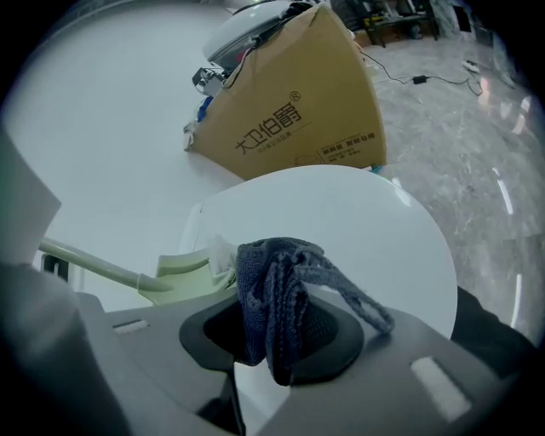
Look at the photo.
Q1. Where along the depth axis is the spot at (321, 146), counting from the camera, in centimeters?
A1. Around 49.8 centimeters.

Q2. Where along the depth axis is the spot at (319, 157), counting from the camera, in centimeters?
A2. Around 55.5 centimeters.

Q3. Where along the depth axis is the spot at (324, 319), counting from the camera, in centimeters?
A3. Around 6.3 centimeters.

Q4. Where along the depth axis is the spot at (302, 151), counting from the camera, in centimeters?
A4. Around 54.2 centimeters.

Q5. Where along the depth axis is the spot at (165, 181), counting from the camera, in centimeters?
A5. Around 51.2 centimeters.

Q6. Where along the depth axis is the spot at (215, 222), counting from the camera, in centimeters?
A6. Around 30.8 centimeters.

